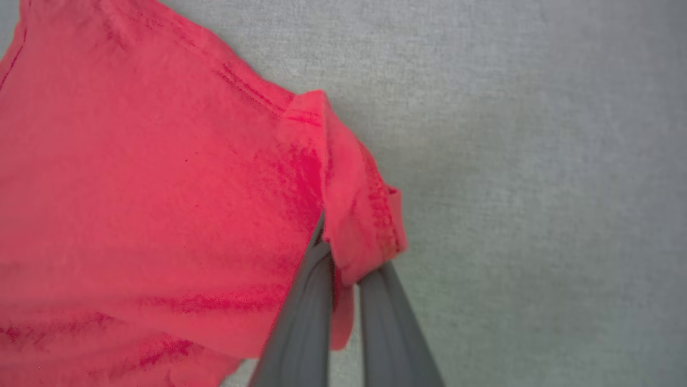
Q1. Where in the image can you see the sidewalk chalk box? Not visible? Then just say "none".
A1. none

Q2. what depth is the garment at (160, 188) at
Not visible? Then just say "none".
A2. 157 mm

